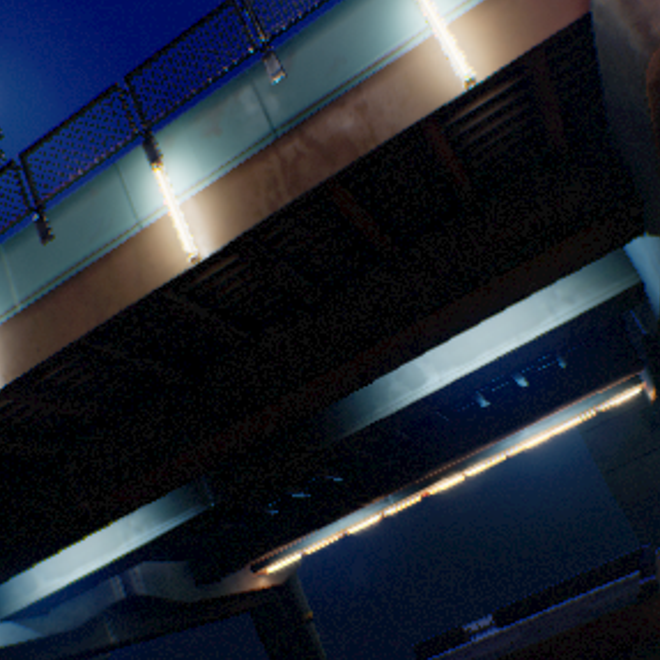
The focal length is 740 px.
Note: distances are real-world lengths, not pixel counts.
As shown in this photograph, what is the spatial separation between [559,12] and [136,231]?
7.40m

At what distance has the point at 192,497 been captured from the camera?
21.5 metres

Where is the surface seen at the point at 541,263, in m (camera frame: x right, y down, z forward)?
(4.06, -1.21, 14.02)

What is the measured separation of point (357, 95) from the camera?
11683 millimetres

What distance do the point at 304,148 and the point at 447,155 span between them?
2.31m

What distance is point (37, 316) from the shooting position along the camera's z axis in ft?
43.7

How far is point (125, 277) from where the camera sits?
12738mm

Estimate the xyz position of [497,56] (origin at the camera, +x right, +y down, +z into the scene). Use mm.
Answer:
(2442, -3872, 10886)

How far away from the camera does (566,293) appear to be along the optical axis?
1851 centimetres

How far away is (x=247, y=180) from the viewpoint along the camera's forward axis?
1216 centimetres

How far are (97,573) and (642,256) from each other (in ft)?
60.2

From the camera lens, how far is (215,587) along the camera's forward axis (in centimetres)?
3447

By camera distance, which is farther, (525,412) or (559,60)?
(525,412)

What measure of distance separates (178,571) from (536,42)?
2835 cm

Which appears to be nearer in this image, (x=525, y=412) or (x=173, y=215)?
(x=173, y=215)

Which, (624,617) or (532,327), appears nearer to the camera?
(624,617)

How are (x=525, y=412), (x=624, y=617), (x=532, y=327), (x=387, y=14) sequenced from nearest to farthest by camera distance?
1. (x=387, y=14)
2. (x=624, y=617)
3. (x=532, y=327)
4. (x=525, y=412)

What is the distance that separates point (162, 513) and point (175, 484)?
484 cm

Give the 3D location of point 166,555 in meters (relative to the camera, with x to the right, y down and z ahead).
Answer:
(-7.31, 10.29, 32.73)

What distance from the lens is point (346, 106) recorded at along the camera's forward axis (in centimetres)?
1171

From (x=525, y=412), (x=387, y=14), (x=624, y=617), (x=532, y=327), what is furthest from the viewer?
(x=525, y=412)

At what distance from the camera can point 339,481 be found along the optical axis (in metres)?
31.6

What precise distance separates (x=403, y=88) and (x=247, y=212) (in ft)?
10.0
